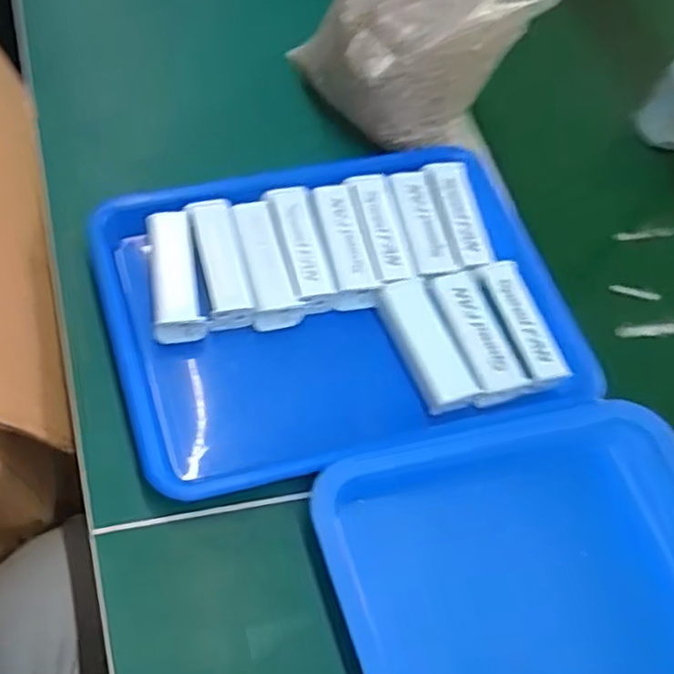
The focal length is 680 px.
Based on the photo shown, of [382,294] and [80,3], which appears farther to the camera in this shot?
[80,3]

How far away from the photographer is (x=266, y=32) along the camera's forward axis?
0.69m

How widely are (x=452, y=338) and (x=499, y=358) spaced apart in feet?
0.12

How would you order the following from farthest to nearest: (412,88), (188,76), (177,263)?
1. (188,76)
2. (412,88)
3. (177,263)

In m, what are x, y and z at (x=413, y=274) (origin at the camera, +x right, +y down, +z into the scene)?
(0.053, -0.043, 0.552)

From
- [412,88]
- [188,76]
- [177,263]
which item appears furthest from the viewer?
[188,76]

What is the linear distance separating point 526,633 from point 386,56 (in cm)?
43.5

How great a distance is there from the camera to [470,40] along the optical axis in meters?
0.58

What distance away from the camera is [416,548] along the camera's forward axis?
18.53 inches

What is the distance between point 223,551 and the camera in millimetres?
423

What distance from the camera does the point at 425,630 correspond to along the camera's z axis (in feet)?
1.48

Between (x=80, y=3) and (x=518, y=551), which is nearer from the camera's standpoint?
(x=518, y=551)

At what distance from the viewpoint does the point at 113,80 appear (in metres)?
0.67

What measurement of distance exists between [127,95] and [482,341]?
0.41m

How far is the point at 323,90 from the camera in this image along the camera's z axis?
64.0 cm

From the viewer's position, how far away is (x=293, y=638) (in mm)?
408

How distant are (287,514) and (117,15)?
0.53 m

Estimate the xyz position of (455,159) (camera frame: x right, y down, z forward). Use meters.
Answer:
(0.091, -0.142, 0.633)

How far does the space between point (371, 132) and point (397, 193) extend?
68 mm

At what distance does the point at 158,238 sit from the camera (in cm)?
52.9

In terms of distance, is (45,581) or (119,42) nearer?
(45,581)

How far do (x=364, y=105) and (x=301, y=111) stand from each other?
7.8cm

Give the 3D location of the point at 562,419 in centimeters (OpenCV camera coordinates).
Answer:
(14.8, 6.1, 50.1)
